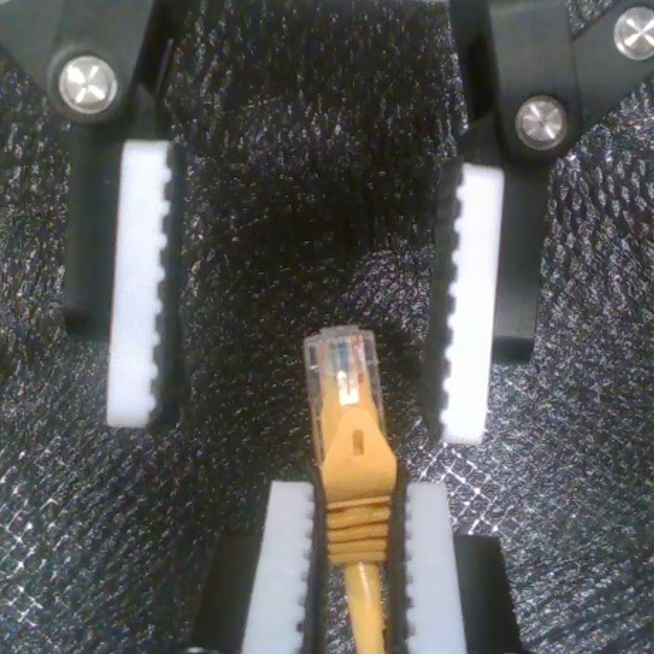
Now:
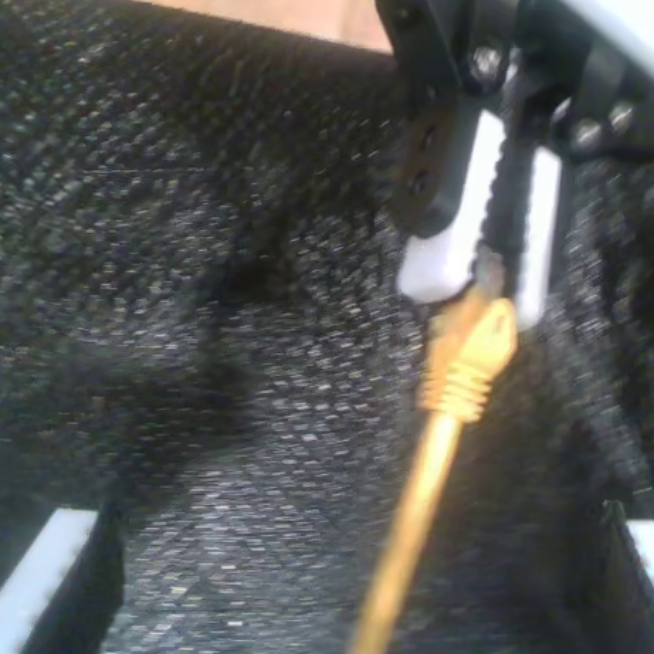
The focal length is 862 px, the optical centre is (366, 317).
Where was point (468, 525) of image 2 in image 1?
[640, 457]
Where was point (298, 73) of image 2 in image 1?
out of view
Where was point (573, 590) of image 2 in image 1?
out of view
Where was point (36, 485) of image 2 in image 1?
[144, 487]
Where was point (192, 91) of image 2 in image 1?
[221, 13]
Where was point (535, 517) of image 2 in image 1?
out of view
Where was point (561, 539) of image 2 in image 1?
out of view
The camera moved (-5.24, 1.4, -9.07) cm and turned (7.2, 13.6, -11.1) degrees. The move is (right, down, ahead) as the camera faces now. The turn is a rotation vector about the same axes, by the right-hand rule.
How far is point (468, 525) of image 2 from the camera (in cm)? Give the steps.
Same point in image 1: (640, 457)
Lens distortion: small
Corrected for the turn = (640, 457) rotated by (-7.2, -13.6, 11.1) degrees = (391, 593)
Disparity in x = 391 - 468 = -77 px
Pixels from centre = 391 - 366 = 25 px
Depth = (focal length * move right - pixels from centre * move ahead) / disparity = (862 * (-5.24) - 25 * (-9.07)) / (-77) = (-4516.88 - (-226.75)) / (-77) = -4290.13 / (-77) = 55.7 cm
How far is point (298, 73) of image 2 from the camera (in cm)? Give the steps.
Same point in image 1: out of view, so can't triangulate
Depth: about 58.5 cm
